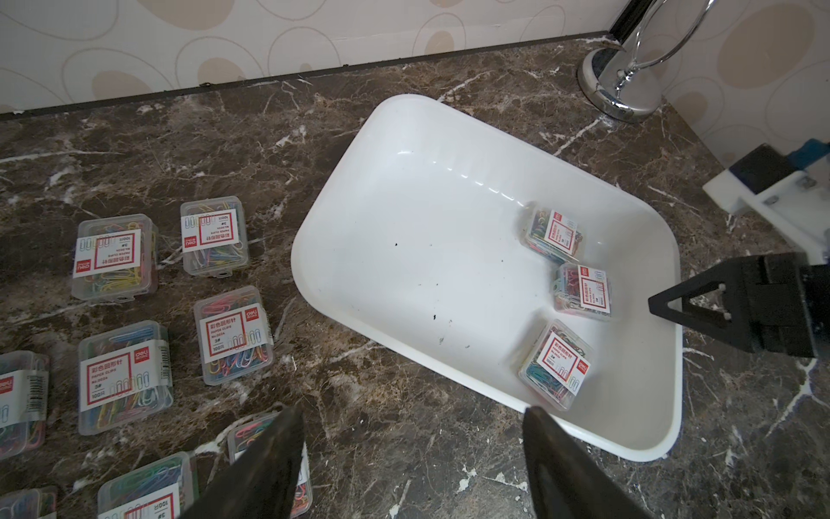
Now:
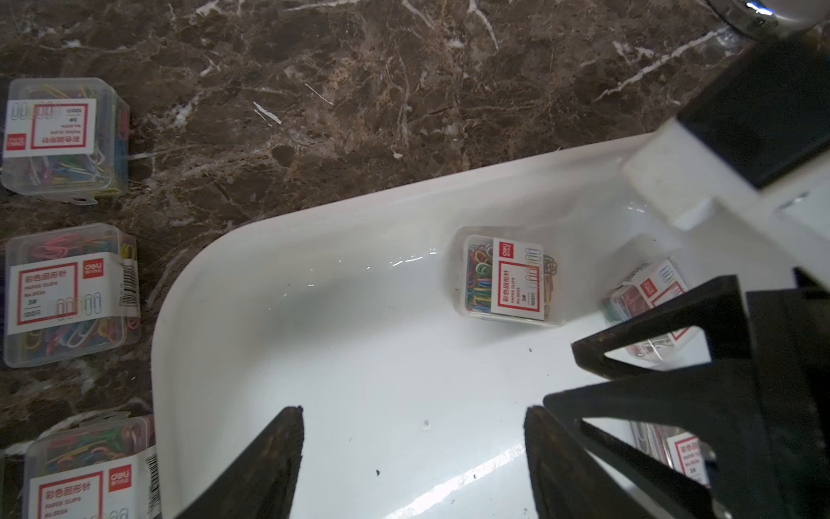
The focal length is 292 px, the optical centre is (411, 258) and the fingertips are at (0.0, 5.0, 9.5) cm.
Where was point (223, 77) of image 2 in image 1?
[300, 183]
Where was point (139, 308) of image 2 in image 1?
[272, 340]
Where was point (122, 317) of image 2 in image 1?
[270, 344]
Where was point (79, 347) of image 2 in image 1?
[248, 366]
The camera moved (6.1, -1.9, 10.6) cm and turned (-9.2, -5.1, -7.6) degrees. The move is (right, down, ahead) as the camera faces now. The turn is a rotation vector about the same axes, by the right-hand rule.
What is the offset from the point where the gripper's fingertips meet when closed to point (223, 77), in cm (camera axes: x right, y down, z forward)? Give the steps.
Same point in image 1: (300, 183)
Lens distortion: small
Corrected for the turn = (300, 183) rotated by (9.2, 5.1, 7.6) degrees = (337, 120)
Shift in x = 337 - 223 = 114 px
Pixels from centre = 337 - 411 = -74 px
Depth = (focal length · move right - pixels from centre · move ahead) / shift = (292 · 6.1 - (-74) · 10.6) / 114 = (1781.2 - (-784.4)) / 114 = 2565.6 / 114 = 22.5 cm
Right of the camera ≈ -14.6 cm
Down from the camera ≈ -13.1 cm
Offset = (right, down, depth) - fingertips = (-14.6, -13.1, 22.5) - (0.0, 5.0, 9.5) = (-14.6, -18.1, 13.0) cm
Between the fingers? no
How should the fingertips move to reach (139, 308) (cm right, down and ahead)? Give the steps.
Same point in image 1: (272, 340)
Lens distortion: small
Corrected for the turn = (272, 340) rotated by (9.2, 5.1, 7.6) degrees = (300, 273)
Shift in x = 300 - 139 = 161 px
Pixels from centre = 300 - 411 = -111 px
Depth = (focal length · move right - pixels from centre · move ahead) / shift = (292 · 6.1 - (-111) · 10.6) / 161 = (1781.2 - (-1176.6)) / 161 = 2957.8 / 161 = 18.4 cm
Right of the camera ≈ -17.3 cm
Down from the camera ≈ 3.0 cm
Offset = (right, down, depth) - fingertips = (-17.3, 3.0, 18.4) - (0.0, 5.0, 9.5) = (-17.3, -2.0, 8.9) cm
Between the fingers? no
